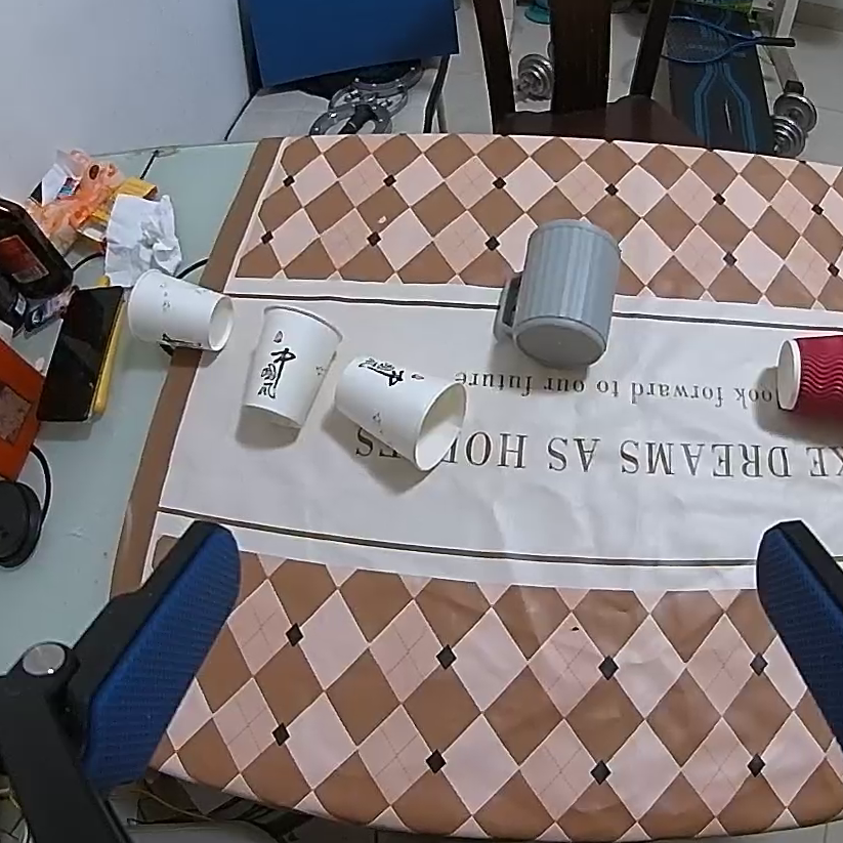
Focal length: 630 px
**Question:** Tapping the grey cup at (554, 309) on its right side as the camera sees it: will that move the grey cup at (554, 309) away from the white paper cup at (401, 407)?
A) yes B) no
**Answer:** B) no

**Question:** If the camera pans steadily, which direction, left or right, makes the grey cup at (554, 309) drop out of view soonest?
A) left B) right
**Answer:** A) left

